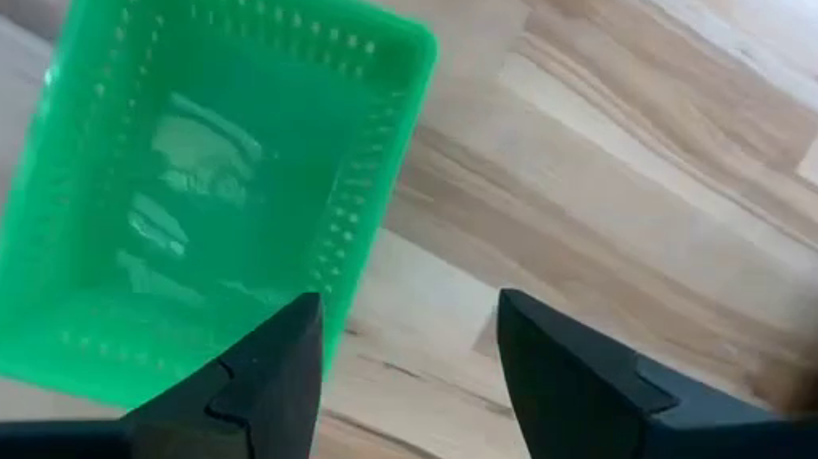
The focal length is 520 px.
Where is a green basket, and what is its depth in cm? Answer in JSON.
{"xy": [237, 80], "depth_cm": 23.3}
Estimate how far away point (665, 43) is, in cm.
26.2
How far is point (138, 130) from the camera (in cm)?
22.1
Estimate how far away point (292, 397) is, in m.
0.076
